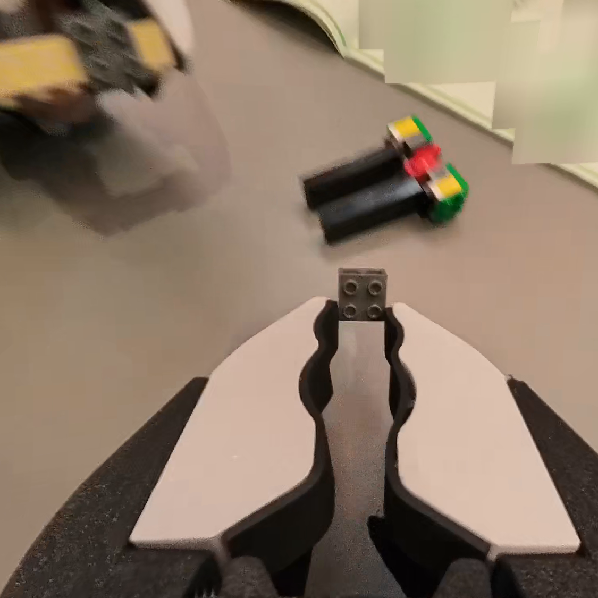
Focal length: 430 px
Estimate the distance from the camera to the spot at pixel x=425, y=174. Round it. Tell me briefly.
Depth: 21 centimetres.
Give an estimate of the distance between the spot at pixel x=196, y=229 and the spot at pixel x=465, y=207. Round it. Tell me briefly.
~13 centimetres
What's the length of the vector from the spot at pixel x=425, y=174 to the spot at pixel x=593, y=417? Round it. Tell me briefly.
It's about 13 centimetres.
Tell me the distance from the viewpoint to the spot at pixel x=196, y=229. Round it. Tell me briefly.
22 centimetres or so.
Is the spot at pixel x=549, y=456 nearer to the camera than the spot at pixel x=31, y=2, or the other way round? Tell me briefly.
Closer: the spot at pixel x=549, y=456
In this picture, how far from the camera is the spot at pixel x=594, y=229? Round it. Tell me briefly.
Roughly 20 centimetres from the viewpoint.
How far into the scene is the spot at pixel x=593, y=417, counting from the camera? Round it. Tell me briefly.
Its depth is about 16 centimetres.
